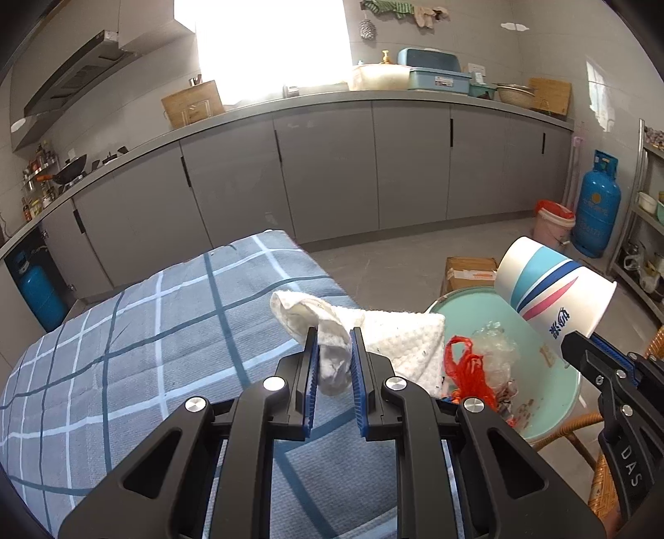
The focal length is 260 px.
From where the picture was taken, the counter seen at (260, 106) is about 849 millimeters away.
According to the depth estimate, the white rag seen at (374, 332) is 129 millimeters from the camera.
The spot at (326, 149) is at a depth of 1019 millimeters.
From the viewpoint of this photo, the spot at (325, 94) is 859 millimeters away.
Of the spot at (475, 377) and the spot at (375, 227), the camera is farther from the spot at (375, 227).
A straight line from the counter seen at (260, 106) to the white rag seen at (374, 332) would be 1052 millimeters long.
